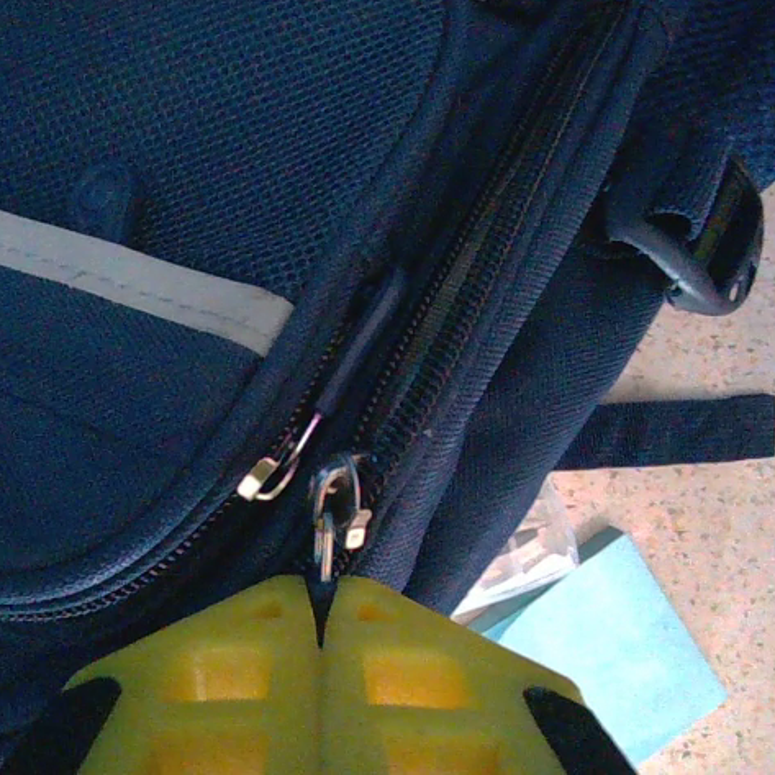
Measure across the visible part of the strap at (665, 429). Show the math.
Real span ≈ 2.4 cm
Endpoints: (664, 402), (667, 464)
Span in the image = sqrt((667 - 664)^2 + (464 - 402)^2) = 62 px
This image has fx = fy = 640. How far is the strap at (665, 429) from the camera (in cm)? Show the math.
Depth = focal length * real span / span in the image = 640 * 2.4 / 62 = 24.8 cm
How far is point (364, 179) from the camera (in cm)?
10.9
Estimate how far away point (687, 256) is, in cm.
12.0
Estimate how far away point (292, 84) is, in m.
0.116
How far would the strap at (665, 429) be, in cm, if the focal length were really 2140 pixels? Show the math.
Depth = focal length * real span / span in the image = 2140 * 2.4 / 62 = 82.8 cm
